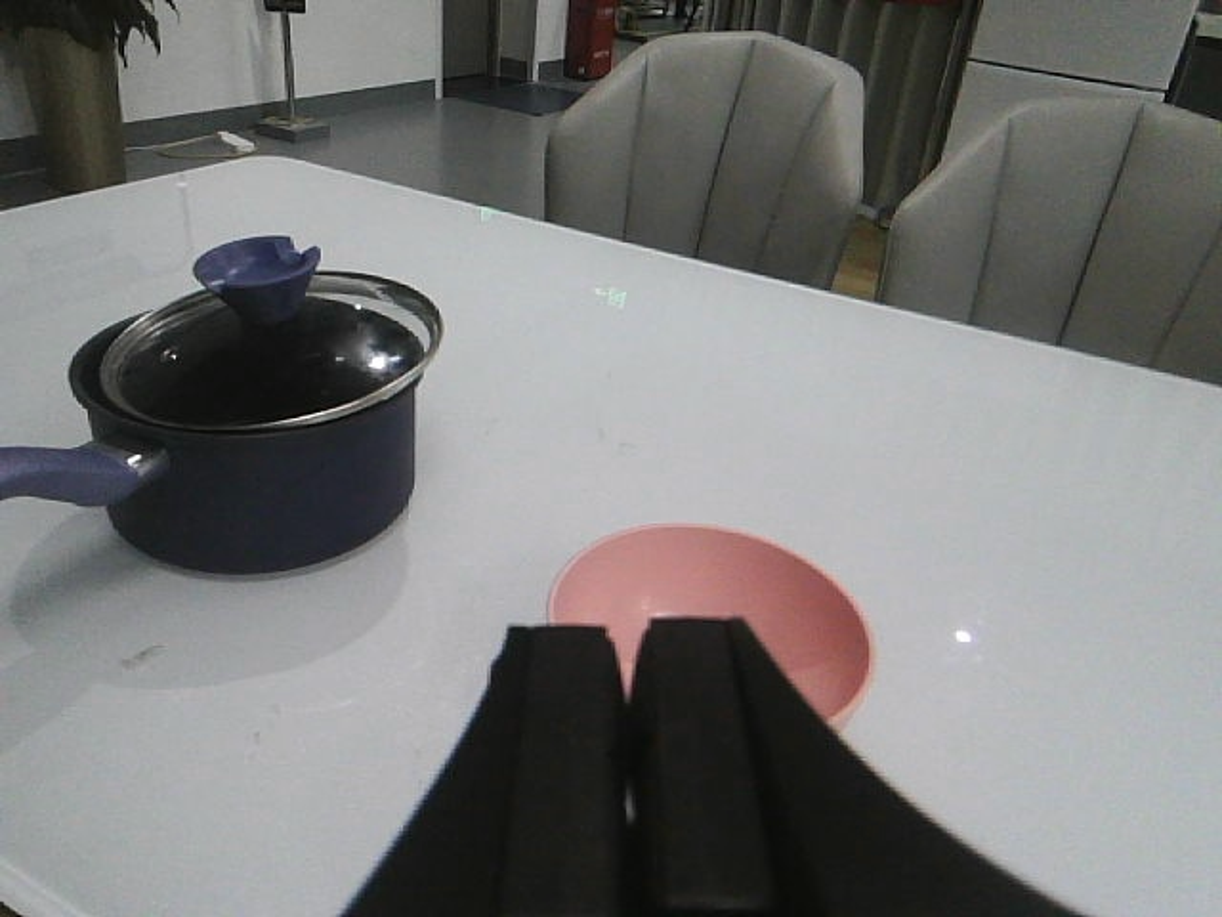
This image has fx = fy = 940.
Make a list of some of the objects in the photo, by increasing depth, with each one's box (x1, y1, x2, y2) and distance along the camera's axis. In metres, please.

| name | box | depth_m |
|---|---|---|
| pink bowl | [548, 523, 873, 726] | 0.435 |
| dark blue pot | [69, 321, 414, 573] | 0.459 |
| beige upholstered chair | [878, 99, 1222, 384] | 1.222 |
| beige upholstered chair | [546, 32, 863, 287] | 1.413 |

